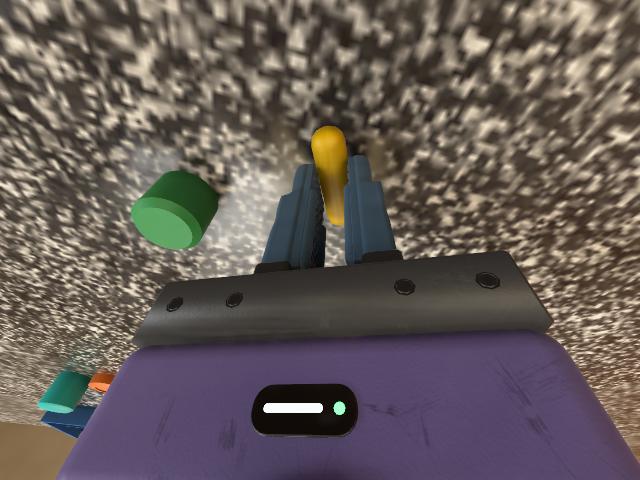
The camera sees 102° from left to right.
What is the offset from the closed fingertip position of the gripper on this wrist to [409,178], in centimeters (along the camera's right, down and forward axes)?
(4.6, -0.4, 0.9)

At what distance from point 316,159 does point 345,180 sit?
0.065ft

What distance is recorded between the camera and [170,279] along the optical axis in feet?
0.792

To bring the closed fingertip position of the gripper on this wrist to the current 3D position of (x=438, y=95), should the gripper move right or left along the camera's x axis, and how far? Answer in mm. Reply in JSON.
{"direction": "right", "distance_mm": 50}

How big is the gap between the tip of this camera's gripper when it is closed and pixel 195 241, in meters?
0.093

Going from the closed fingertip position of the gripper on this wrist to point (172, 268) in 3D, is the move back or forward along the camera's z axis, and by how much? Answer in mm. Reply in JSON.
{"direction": "forward", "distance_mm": 81}

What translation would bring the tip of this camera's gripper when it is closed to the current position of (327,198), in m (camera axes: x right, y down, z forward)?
(-0.004, 0.009, 0.002)

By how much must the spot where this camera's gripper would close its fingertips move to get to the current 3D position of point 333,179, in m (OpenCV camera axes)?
(-0.001, 0.000, -0.008)

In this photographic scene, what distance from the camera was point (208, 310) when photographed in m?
0.068

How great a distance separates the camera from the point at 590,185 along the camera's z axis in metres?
0.156

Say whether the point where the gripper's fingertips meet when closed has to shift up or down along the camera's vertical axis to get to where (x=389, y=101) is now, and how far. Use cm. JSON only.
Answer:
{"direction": "up", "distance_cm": 3.6}

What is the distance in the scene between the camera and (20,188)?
7.05 inches

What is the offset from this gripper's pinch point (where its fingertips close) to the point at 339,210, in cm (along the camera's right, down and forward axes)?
(0.3, 1.6, 0.6)

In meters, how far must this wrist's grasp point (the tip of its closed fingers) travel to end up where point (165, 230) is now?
0.103

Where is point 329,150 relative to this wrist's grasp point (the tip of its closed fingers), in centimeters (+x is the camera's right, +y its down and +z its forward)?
(-0.4, -1.2, -1.9)

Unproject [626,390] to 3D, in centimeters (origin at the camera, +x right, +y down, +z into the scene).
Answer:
(42.7, 21.0, 36.3)

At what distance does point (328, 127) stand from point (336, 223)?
0.057 m

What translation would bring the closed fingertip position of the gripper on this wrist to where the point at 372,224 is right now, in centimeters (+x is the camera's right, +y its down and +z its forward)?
(1.0, 2.8, -5.6)

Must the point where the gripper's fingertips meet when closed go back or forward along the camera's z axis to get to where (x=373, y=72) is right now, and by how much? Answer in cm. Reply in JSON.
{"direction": "back", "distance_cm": 2.7}

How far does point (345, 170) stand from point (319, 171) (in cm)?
1.4
